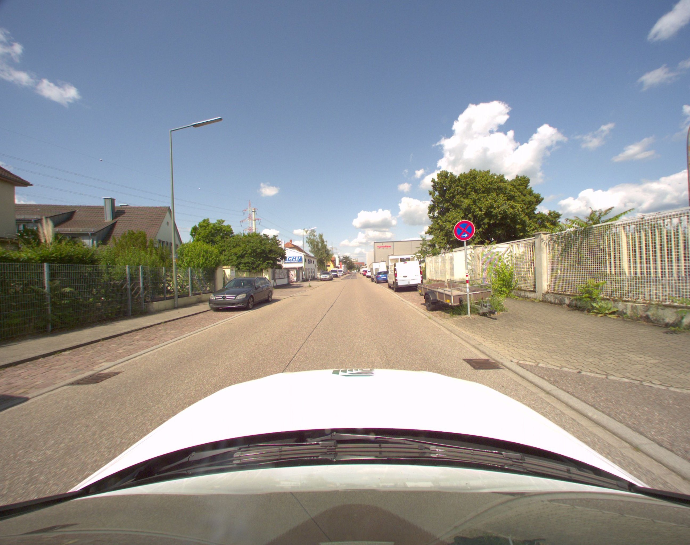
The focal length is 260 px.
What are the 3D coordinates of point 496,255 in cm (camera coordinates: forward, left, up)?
(1205, -687, 70)

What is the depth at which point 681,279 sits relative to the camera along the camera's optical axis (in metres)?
5.53

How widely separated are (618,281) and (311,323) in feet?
26.5

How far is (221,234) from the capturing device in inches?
1205

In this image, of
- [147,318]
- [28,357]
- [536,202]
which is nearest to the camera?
[28,357]

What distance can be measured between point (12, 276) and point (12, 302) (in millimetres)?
1507

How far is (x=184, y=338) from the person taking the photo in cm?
673

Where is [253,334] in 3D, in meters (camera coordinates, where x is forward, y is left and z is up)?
(6.67, 2.49, -1.63)

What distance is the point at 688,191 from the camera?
8467 millimetres

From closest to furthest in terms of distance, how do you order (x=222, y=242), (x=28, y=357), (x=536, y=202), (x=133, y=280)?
(x=28, y=357)
(x=133, y=280)
(x=222, y=242)
(x=536, y=202)

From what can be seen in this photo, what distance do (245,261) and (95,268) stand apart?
52.7 feet

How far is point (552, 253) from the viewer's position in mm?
8490

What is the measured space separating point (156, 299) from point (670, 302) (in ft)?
52.9

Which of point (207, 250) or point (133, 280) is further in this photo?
point (207, 250)

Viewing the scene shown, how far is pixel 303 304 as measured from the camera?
12781 mm

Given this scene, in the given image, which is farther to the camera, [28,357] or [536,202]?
[536,202]

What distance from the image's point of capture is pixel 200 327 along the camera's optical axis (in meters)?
7.94

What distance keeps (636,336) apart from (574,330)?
2.85 feet

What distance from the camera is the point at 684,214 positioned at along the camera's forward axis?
5.25 m

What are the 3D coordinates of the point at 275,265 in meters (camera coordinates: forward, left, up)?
(28.91, 8.31, 0.62)

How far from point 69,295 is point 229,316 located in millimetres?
4640

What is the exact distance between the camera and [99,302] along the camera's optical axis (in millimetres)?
8746

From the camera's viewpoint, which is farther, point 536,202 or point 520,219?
point 536,202
